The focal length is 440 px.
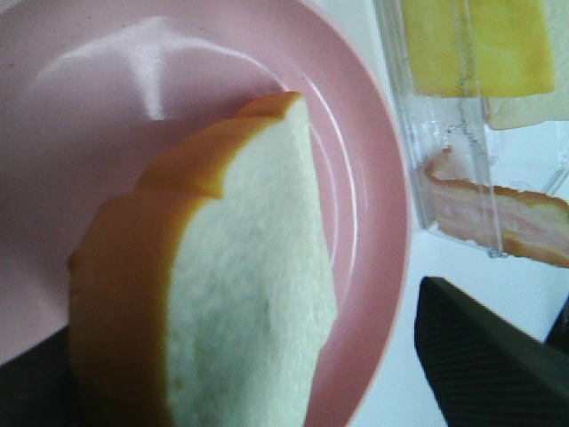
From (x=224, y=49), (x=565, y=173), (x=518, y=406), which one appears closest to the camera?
(x=518, y=406)

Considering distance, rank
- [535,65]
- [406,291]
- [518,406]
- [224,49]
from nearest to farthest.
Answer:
[518,406] → [224,49] → [535,65] → [406,291]

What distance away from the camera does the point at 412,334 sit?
30.6 cm

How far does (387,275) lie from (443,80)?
0.353ft

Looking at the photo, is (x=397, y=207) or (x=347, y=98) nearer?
(x=347, y=98)

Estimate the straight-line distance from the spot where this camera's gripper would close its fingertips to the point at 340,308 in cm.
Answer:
11.5

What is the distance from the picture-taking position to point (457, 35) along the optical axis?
21.6 cm

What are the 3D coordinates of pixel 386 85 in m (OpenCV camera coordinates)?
(0.060, -0.063, 0.256)

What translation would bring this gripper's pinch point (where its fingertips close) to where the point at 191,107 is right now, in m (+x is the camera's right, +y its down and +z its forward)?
(-0.034, -0.064, 0.045)

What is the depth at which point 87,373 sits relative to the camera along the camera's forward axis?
72mm

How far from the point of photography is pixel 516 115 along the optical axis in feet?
1.032

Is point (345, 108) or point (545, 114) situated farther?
point (545, 114)

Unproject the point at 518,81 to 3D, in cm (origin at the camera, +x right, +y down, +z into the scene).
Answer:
(10.8, -5.2, 20.3)

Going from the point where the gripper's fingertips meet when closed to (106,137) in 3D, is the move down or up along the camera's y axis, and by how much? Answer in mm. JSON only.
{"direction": "up", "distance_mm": 51}

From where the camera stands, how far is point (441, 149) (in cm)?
26.0

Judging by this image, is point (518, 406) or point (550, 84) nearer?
point (518, 406)

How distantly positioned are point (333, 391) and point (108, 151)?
155mm

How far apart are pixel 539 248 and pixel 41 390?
0.240 meters

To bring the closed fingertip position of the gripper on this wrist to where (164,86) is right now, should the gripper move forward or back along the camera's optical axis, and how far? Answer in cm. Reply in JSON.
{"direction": "forward", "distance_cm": 3.6}

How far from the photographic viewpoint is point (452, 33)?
0.218 m

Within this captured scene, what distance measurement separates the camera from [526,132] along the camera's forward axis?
1.143 feet

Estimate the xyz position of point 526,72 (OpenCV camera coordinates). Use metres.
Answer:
(0.109, -0.055, 0.199)

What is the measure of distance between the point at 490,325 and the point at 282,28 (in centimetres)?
12.7

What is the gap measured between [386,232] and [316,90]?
8.2cm

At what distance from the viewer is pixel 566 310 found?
0.549 m

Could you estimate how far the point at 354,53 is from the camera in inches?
7.08

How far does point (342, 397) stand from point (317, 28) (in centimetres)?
17.0
